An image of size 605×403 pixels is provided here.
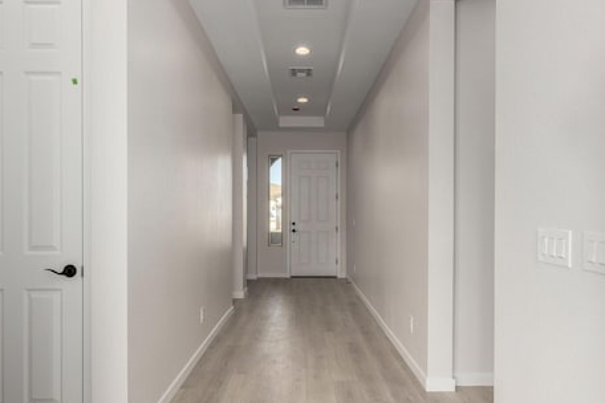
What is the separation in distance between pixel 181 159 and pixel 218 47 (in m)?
1.52

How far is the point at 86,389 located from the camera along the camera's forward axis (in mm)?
2281

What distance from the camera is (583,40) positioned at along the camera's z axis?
4.56 feet

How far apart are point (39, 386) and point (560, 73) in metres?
2.54

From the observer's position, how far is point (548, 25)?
5.18 feet

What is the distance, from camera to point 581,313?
139cm

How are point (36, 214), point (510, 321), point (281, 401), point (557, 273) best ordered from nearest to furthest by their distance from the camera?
point (557, 273)
point (510, 321)
point (36, 214)
point (281, 401)

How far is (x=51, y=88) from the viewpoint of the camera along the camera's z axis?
233 centimetres

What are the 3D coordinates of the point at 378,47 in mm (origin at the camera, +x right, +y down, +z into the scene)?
(672, -1357, 4319)

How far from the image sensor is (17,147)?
231 centimetres

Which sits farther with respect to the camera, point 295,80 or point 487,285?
point 295,80

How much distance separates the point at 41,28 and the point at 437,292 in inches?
103

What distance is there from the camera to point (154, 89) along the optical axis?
8.69ft

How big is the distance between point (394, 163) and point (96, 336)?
9.64ft

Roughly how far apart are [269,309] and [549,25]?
15.7 ft

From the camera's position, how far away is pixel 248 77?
5.25m

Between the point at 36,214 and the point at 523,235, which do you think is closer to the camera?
the point at 523,235

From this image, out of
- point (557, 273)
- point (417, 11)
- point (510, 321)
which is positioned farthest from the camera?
point (417, 11)

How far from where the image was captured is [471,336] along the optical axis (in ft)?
10.5

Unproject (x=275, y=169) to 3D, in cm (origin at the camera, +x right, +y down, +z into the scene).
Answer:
(-49, -58, 877)

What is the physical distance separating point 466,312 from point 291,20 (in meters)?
2.64

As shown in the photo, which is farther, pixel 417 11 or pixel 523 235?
pixel 417 11

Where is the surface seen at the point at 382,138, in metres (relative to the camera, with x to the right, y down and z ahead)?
(0.83, -0.65, 5.07)
